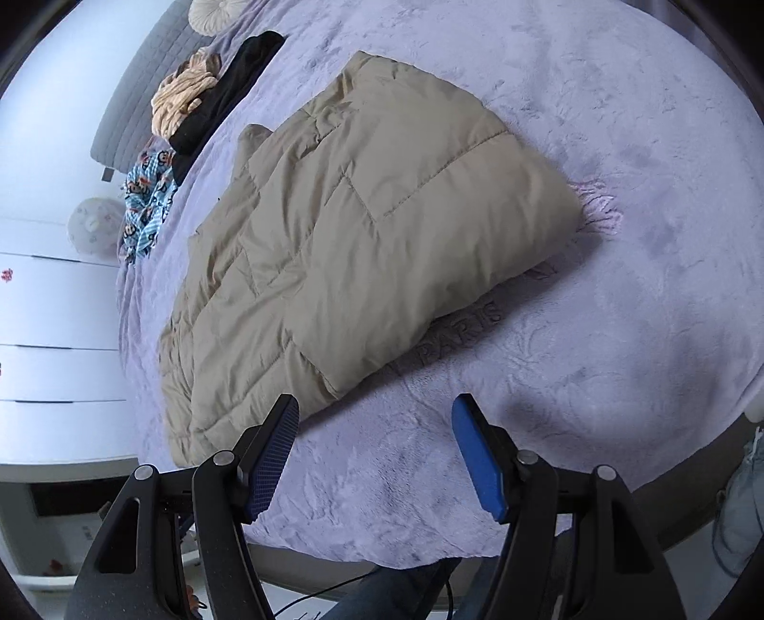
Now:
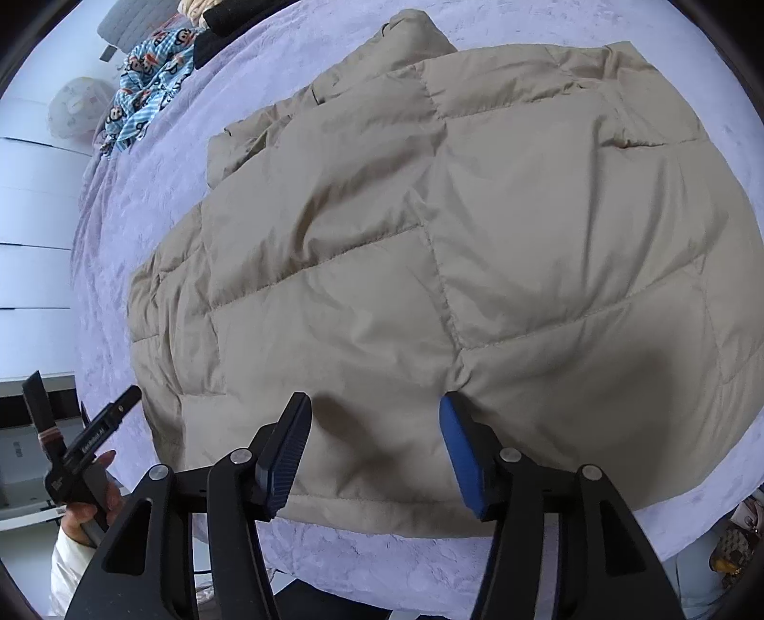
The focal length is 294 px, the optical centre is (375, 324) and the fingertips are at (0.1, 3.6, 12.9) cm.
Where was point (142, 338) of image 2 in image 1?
[168, 373]
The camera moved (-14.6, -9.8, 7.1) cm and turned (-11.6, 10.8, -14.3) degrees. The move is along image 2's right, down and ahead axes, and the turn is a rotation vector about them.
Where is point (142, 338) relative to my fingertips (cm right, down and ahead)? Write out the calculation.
In image 1: (168, 373)
Lens distortion: too large to triangulate
Depth ≈ 23.5 cm
Right of the camera ≈ -24.3 cm
Down from the camera ≈ 1.4 cm
From the fingertips = (right, down, depth) − fingertips = (-24.3, 1.4, 23.5) − (0.1, 3.6, 12.9) = (-24.4, -2.2, 10.6) cm
Between the fingers? no
